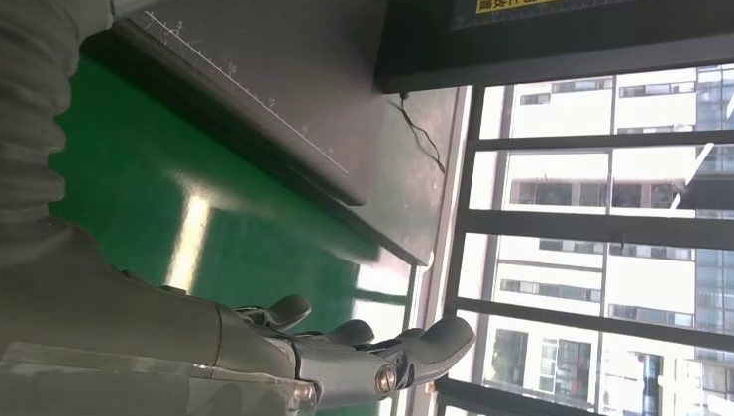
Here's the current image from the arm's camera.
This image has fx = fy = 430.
Of the two, the spot at pixel 660,217 and the spot at pixel 271,116, the one nearest the camera is the spot at pixel 271,116.
The spot at pixel 723,387 has a depth from the camera of 2.46 meters.
By my estimate, the spot at pixel 479,240 is 3.41 meters from the camera.
Looking through the camera, the spot at pixel 542,185 is about 3.36 meters away.
The depth of the spot at pixel 650,174 is 3.05 meters.
The z-distance from the camera to the spot at pixel 401,34 is 0.53 meters.
The vector from the spot at pixel 542,185 to the spot at pixel 401,34 has a length of 3.12 meters.
The Euclidean distance from the spot at pixel 271,116 to the spot at pixel 723,387 measures 3.19 meters.
